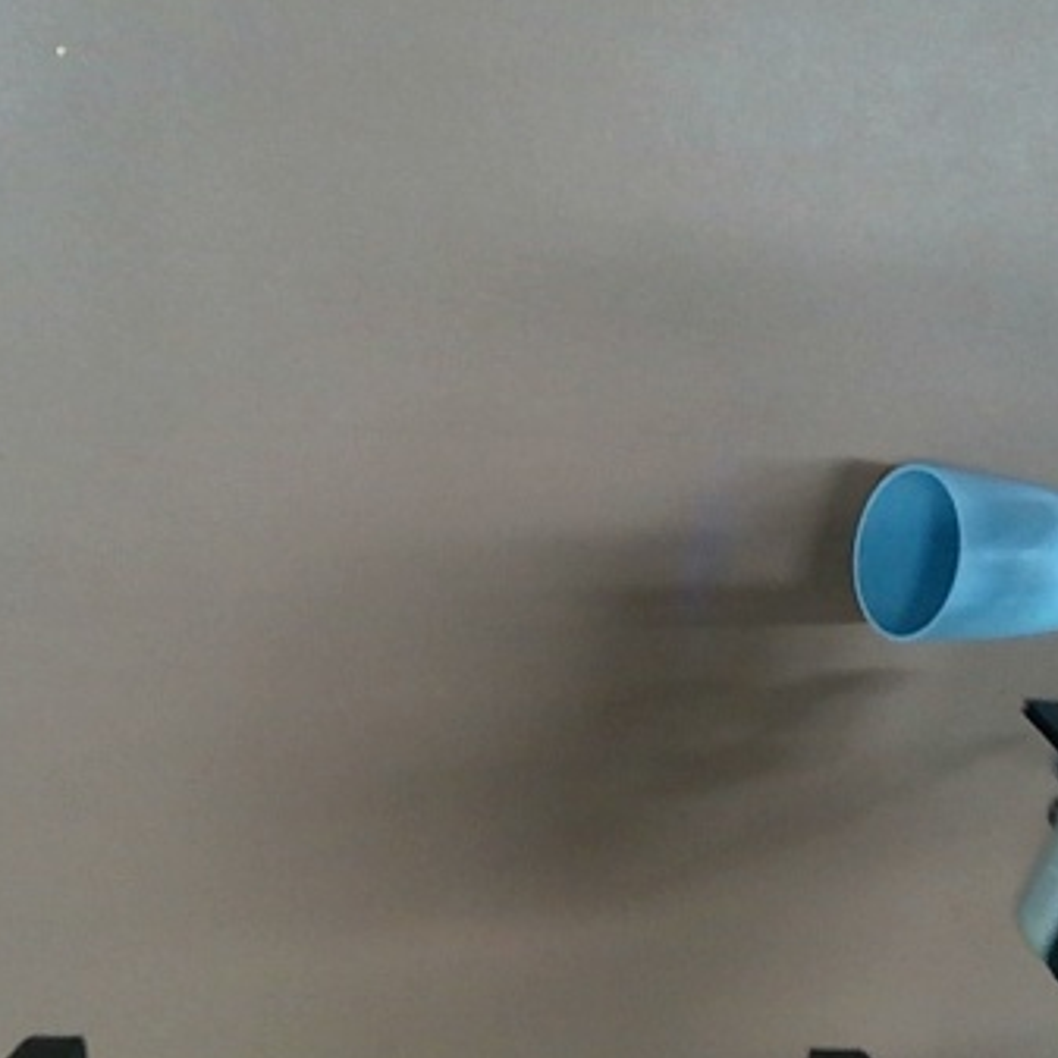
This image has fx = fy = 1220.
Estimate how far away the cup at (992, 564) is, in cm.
52.6
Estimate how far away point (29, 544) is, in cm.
49.4
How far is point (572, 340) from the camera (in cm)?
50.9
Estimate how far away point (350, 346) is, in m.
0.491
